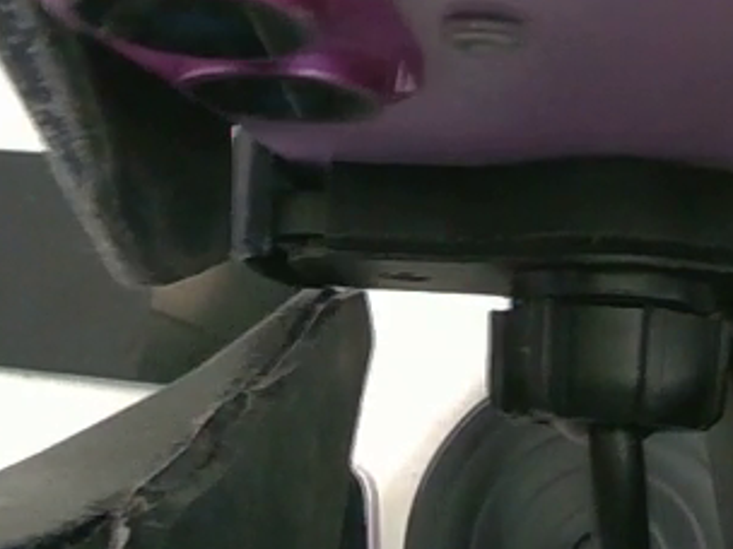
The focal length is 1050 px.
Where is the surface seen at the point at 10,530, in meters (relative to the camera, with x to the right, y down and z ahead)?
(-0.022, 0.016, 0.072)

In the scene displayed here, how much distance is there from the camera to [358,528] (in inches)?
12.30

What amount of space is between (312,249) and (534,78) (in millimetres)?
45

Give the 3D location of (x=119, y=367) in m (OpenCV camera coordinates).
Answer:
(-0.073, 0.027, 0.337)

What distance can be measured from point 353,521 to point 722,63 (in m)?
0.258

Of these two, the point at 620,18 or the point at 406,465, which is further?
the point at 406,465

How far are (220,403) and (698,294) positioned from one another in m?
0.051

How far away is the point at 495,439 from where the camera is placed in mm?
308

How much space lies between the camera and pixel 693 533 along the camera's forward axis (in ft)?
0.953

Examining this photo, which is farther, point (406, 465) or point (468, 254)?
point (406, 465)

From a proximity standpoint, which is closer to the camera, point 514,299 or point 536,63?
point 536,63

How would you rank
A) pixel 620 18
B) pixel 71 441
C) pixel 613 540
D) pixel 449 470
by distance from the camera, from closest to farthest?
pixel 620 18 → pixel 71 441 → pixel 613 540 → pixel 449 470

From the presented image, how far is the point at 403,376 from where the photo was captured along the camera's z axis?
32.0 cm

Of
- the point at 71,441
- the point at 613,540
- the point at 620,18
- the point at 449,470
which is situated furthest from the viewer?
the point at 449,470

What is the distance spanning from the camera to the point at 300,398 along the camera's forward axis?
120 millimetres

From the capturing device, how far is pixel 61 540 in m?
0.069

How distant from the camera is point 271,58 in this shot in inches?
2.88

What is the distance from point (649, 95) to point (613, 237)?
25 mm

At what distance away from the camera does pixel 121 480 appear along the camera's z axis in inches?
3.38

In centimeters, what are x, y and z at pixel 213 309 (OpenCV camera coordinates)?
(-4.5, 1.0, 33.2)

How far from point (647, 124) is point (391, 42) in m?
0.029

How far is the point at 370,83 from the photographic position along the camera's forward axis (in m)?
0.078
